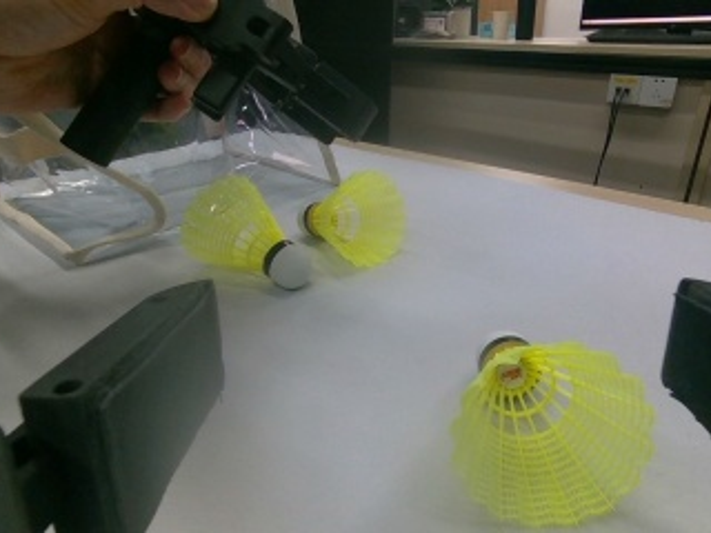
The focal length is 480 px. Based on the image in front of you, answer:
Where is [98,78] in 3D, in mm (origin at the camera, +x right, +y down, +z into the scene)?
(-139, -103, 276)

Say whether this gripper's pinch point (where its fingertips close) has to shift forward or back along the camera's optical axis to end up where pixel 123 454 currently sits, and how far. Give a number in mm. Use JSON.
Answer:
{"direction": "back", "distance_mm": 46}

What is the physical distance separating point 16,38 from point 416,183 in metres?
0.33

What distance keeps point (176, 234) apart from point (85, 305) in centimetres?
10.1

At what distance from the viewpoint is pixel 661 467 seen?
0.560 ft

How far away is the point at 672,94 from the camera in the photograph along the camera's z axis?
1.21 metres

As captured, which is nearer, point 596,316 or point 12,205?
point 596,316

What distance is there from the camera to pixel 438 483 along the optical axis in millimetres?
173

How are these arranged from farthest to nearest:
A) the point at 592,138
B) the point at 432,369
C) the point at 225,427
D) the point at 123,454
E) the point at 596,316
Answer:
the point at 592,138 > the point at 596,316 > the point at 432,369 > the point at 225,427 > the point at 123,454

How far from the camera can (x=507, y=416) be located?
0.19m

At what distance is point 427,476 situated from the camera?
0.18 meters

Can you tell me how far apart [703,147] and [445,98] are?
81.8 cm

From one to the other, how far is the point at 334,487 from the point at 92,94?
0.769 ft

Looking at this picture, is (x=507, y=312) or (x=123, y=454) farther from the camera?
(x=507, y=312)

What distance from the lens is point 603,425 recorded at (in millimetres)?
166

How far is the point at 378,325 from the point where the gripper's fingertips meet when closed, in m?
0.15

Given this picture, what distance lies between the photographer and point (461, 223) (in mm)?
383

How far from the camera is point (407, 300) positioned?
28.6 cm

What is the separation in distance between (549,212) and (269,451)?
0.31 m

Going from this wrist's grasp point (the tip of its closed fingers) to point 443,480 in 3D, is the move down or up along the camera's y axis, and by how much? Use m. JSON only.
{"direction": "down", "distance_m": 0.070}

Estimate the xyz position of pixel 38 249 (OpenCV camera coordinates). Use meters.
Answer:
(-0.231, -0.012, 0.374)

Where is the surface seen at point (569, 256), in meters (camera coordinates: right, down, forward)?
(0.150, -0.007, 0.324)

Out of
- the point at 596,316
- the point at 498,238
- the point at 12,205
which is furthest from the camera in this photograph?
the point at 12,205

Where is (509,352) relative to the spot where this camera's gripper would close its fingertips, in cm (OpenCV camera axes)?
(3.9, 2.4, 6.4)

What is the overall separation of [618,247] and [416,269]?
150mm

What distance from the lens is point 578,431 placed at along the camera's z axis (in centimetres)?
17.5

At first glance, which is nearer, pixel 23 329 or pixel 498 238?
pixel 23 329
